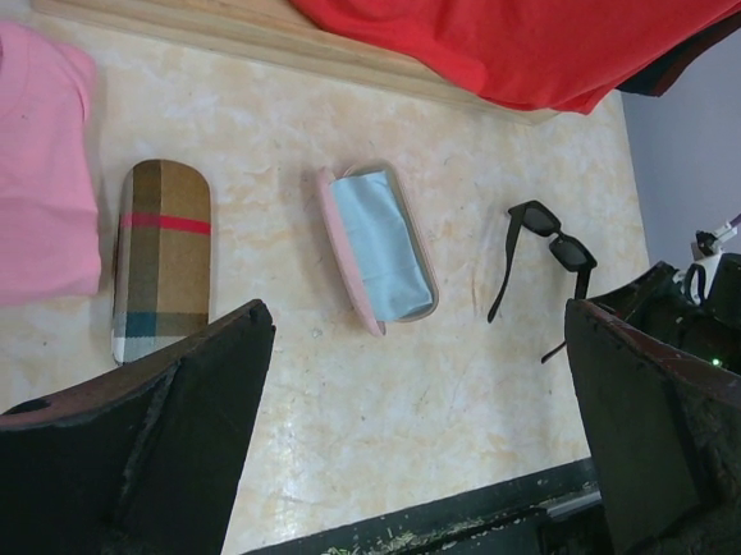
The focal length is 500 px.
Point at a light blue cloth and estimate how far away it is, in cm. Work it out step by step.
Pixel: (376, 228)
Edge pixels: (359, 176), (407, 315)
Size in pixels = √((407 − 359)² + (315 − 176)²) = 147 px
True size ≈ 14.0 cm
Depth = focal length × true size ÷ size in pixels = 500 × 14.0 ÷ 147 = 47.6 cm
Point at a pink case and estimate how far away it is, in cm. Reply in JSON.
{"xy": [339, 241], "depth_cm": 42.3}
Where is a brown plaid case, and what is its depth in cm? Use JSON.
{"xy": [163, 238], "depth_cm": 35.0}
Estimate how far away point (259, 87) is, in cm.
46.3
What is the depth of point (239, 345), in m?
0.123
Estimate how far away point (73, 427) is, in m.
0.065
